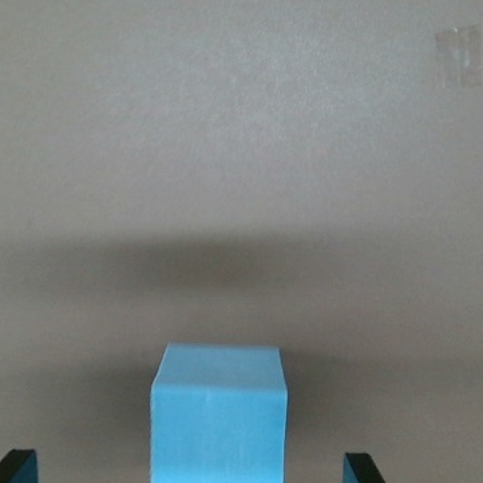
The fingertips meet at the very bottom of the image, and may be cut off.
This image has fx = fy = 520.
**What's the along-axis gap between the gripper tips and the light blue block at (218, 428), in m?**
0.06

